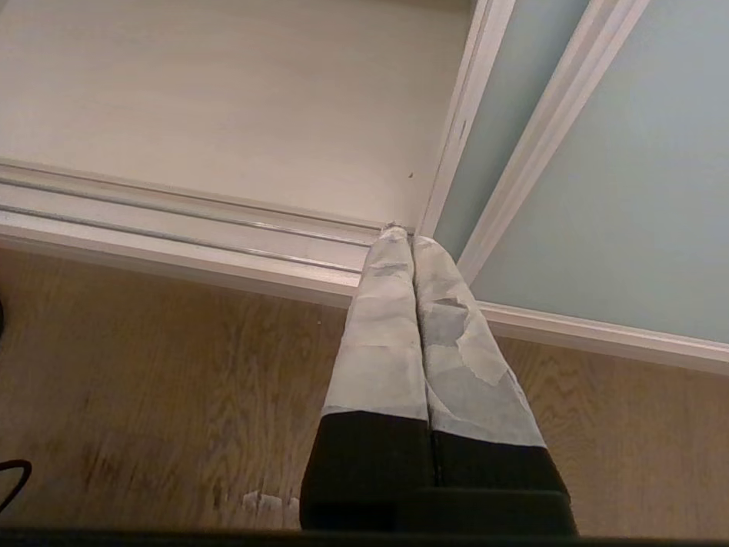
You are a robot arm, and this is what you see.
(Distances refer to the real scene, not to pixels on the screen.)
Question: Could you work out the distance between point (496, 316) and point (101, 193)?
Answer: 0.591 metres

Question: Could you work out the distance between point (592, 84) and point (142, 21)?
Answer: 0.795 metres

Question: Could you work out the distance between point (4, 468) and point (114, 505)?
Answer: 0.155 metres

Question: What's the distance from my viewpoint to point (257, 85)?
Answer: 0.783 metres

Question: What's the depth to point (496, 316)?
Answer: 0.678 metres

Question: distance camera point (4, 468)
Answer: 0.634 metres

